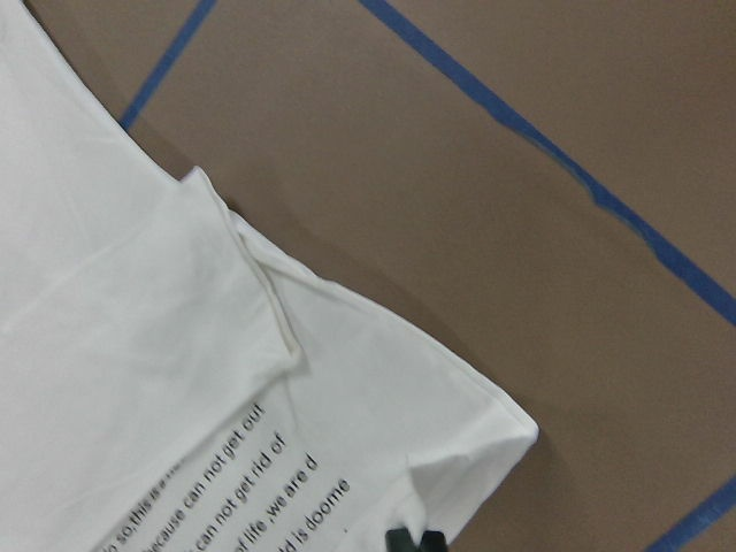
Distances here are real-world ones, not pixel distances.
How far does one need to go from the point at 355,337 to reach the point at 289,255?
0.210 ft

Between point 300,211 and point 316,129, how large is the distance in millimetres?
49

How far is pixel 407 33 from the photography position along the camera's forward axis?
30.1cm

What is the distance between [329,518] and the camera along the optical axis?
0.315 metres

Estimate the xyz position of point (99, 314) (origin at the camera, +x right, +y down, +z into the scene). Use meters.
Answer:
(-0.181, 0.027, 0.357)

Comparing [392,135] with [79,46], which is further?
[79,46]

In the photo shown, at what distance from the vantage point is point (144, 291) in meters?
0.347

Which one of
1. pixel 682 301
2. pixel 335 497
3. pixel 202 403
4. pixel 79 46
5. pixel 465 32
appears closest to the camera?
pixel 682 301

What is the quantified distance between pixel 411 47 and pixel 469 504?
24.8cm

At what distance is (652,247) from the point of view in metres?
0.266

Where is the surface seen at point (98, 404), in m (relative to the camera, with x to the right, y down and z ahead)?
(-0.184, 0.088, 0.360)

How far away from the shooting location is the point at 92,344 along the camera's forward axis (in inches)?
14.13

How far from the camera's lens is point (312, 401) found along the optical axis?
0.317m

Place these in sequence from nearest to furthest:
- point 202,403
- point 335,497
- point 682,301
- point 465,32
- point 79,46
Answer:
1. point 682,301
2. point 465,32
3. point 335,497
4. point 202,403
5. point 79,46

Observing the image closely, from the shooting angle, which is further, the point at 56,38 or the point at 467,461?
the point at 56,38

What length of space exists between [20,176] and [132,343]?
149 millimetres

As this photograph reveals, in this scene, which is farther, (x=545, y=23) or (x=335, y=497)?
(x=335, y=497)

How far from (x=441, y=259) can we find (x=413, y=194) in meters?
0.040

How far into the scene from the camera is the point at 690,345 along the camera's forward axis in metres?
0.262

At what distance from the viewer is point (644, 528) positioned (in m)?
0.269

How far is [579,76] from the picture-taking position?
0.902ft

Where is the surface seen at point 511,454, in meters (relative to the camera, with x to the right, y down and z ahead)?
(0.073, 0.093, 0.275)

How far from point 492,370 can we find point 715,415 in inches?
4.26
